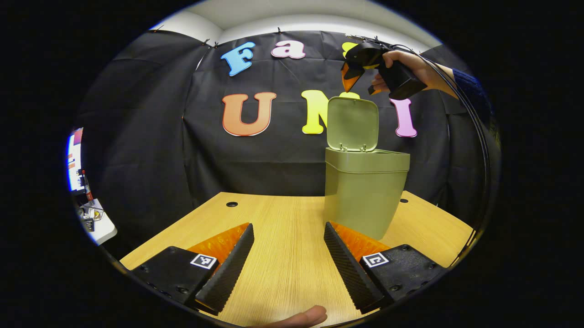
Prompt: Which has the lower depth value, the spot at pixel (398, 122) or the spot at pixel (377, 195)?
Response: Should be the spot at pixel (377, 195).

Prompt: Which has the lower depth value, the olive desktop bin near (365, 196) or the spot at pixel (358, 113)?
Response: Should be the olive desktop bin near (365, 196).

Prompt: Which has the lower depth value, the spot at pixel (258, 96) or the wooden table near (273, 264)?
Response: Should be the wooden table near (273, 264).

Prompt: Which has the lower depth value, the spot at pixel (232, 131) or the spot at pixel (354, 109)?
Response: Should be the spot at pixel (354, 109).

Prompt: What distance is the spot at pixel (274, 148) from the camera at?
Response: 730 millimetres.

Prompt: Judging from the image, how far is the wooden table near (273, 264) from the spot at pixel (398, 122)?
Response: 940 millimetres

